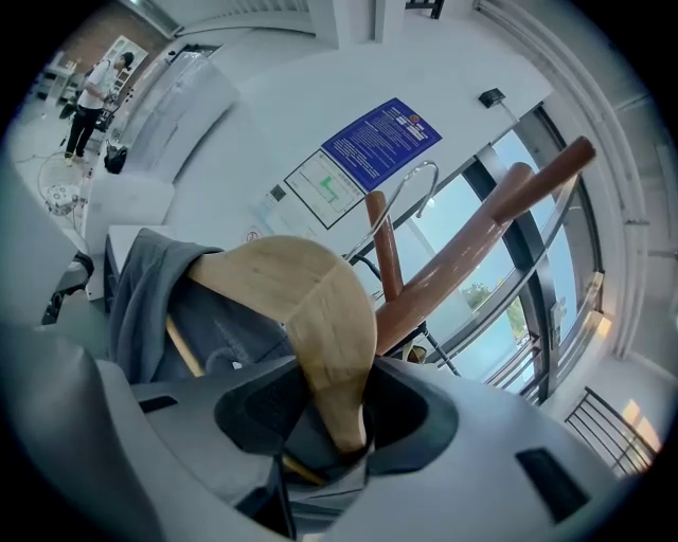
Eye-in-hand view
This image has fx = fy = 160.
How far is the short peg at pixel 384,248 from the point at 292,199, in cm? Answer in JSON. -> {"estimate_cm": 60.5}
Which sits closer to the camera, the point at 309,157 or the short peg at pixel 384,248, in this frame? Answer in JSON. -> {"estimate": "short peg at pixel 384,248"}
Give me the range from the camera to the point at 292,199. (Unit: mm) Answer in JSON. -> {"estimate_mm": 609}
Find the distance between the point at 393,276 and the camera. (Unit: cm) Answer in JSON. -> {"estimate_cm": 12.7}
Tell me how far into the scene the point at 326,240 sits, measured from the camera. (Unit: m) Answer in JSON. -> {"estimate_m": 0.626}
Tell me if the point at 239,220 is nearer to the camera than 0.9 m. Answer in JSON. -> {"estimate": true}
